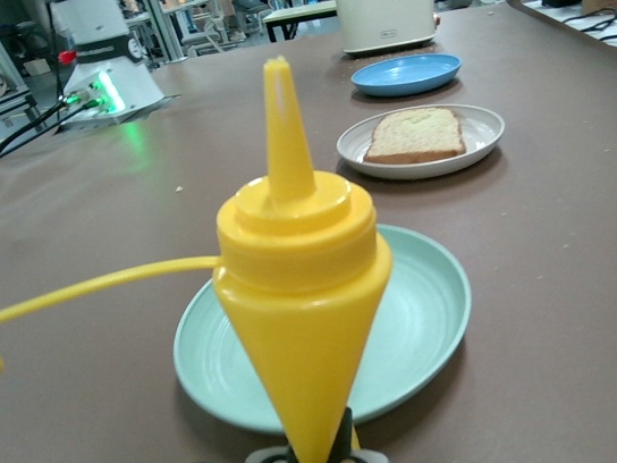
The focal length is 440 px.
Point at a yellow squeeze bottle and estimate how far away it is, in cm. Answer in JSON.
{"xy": [302, 272], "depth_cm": 9.4}
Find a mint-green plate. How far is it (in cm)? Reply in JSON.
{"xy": [420, 322], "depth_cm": 29.6}
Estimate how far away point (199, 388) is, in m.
0.25
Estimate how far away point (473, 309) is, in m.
0.31
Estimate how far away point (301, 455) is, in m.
0.12
